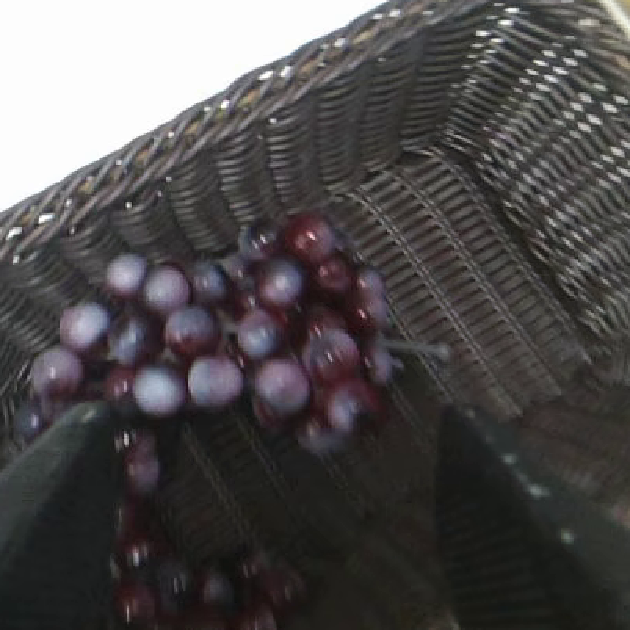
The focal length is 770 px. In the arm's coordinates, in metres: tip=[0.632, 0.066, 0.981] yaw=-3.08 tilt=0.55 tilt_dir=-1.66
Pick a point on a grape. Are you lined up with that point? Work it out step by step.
Grape: at (213, 378)
Spot straight below the gripper: (222, 419)
Error right in the picture: about -0.006 m
Error up in the picture: about 0.017 m
Picture right, in the arm's axes = (cos(yaw), sin(yaw)) = (cos(-3.08), sin(-3.08)) = (-0.998, -0.062)
Picture up, in the arm's axes = (-sin(yaw), cos(yaw)) = (0.062, -0.998)
Move = error right * picture right + error up * picture up = -0.006 * (-0.998, -0.062) + 0.017 * (0.062, -0.998) = (0.007, -0.017) m
Goal = tip + move = (0.632, 0.066) + (0.007, -0.017) = (0.639, 0.049) m
Length of the move = sqrt(0.007^2 + (-0.017)^2) = 0.018 m
Lined up (within 0.02 m)? 0.018 < 0.02, so yes
